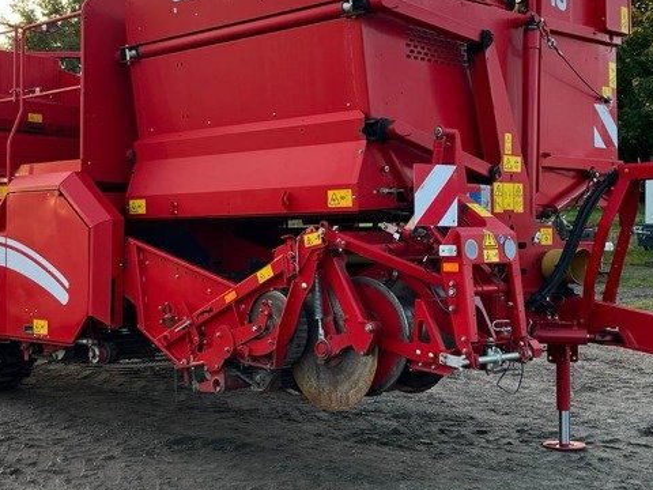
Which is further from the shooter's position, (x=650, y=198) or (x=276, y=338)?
(x=650, y=198)

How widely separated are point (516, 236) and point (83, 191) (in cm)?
243

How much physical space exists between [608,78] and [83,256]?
3147mm

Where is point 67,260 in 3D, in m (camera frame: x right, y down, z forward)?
(-1.50, 0.09, 6.00)

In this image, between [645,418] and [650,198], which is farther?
[650,198]

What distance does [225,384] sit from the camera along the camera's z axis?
211 inches

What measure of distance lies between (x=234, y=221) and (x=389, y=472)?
6.26 ft

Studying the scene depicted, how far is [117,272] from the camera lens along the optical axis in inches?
232

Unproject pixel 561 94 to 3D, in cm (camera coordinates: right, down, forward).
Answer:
(125, -80, 565)

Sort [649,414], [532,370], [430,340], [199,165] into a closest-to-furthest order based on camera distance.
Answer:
[430,340], [199,165], [649,414], [532,370]

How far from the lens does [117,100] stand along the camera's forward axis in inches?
240

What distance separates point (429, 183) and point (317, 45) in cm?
90

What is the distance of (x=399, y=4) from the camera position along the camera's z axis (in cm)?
484

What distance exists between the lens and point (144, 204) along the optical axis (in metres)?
5.89

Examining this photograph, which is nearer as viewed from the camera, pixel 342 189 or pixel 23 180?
pixel 342 189

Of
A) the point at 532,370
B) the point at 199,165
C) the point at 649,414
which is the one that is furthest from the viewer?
the point at 532,370

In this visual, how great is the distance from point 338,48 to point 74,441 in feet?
9.16

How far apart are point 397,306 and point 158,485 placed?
156 cm

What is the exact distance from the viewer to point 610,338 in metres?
5.43

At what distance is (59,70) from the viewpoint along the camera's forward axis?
23.7ft

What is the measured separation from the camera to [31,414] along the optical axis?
22.1 feet

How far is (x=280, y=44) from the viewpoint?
517 centimetres

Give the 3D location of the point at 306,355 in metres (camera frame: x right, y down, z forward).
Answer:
(-0.10, 0.52, 4.97)
